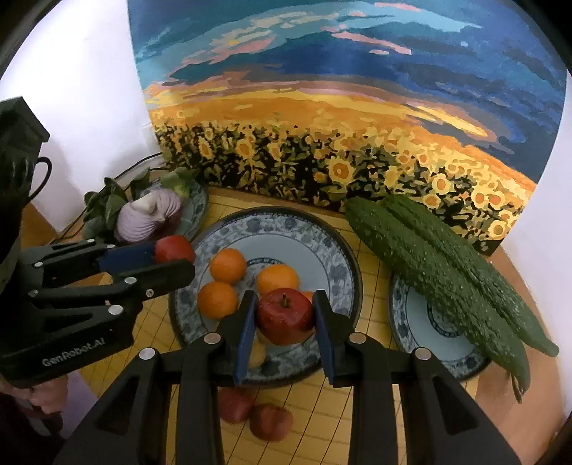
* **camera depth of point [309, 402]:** 14.0 cm.
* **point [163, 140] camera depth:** 26.9 cm.
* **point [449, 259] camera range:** 14.8 cm.
